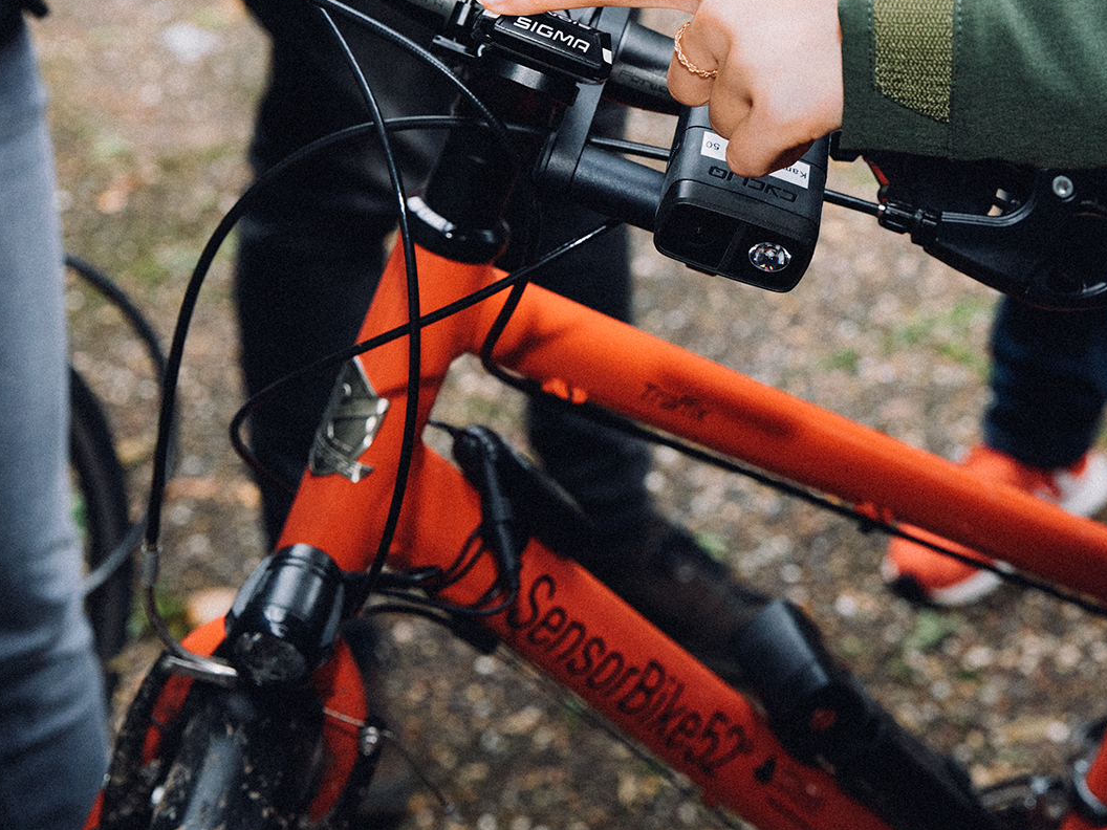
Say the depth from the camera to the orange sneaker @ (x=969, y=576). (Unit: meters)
1.667m
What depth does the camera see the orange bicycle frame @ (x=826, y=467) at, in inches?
40.5in
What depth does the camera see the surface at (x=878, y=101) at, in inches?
28.5in
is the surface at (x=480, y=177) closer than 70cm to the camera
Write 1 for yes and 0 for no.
0
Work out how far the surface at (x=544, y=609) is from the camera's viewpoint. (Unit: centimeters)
102.2cm
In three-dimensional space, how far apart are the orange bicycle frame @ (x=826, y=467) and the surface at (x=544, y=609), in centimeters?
16.5cm
